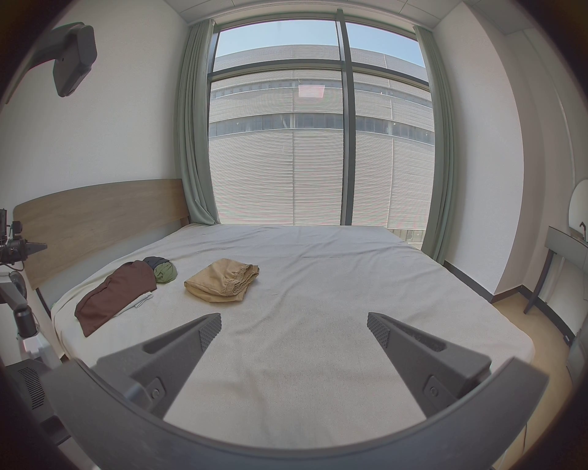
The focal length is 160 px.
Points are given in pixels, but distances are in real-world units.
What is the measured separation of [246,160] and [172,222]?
927mm

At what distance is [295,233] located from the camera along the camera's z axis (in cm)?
120.5

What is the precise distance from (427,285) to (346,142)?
1319 millimetres

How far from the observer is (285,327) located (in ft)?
1.290

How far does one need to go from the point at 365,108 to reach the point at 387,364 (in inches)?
72.67

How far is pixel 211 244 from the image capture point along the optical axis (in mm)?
965

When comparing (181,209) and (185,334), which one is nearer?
(185,334)

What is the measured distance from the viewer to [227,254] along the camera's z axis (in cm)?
84.0

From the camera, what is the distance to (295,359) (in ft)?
0.986

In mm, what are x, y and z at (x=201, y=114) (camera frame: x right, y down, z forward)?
(-860, -1135, 1138)

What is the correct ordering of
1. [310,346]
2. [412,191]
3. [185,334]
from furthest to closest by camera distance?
[412,191] → [310,346] → [185,334]

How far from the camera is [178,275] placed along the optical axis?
61.7cm

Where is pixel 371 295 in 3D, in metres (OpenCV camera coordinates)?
(0.273, 0.211, 0.501)

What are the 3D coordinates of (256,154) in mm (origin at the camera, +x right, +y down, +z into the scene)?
(-363, -787, 1431)

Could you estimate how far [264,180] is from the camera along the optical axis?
4.921 feet

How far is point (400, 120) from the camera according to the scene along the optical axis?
1.192 meters

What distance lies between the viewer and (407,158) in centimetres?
129.2

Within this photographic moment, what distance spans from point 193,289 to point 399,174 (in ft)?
6.041

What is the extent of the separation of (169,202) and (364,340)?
1.666 m

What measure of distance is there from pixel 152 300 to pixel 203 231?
0.876 m

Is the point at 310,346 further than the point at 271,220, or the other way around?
the point at 271,220

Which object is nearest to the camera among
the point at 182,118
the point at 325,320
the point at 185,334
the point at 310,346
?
the point at 185,334
